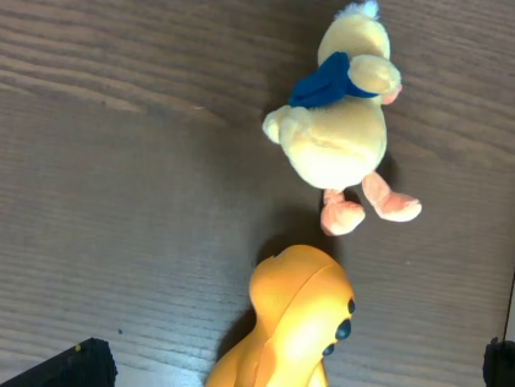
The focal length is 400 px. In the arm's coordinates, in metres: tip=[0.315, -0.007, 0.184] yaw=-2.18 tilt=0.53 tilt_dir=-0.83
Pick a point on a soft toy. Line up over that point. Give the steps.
Soft toy: at (329, 130)
Where the gripper would land: (261, 291)
Error right in the image ≈ 0.037 m
Error up in the image ≈ 0.095 m
Image right, in the arm's axes = (cos(yaw), sin(yaw)) = (cos(-2.18), sin(-2.18)) = (-0.572, -0.820)
Image up, in the arm's axes = (-sin(yaw), cos(yaw)) = (0.820, -0.572)
Move = error right × image right + error up × image up = 0.037 × (-0.572, -0.820) + 0.095 × (0.820, -0.572) = (0.057, -0.085) m
Target = tip + move = (0.315, -0.007) + (0.057, -0.085) = (0.372, -0.092) m
Distance to move = √(0.057² + (-0.085)²) = 0.102 m
Lined up before the move (within 0.02 m)? 0.102 ≥ 0.02, so no
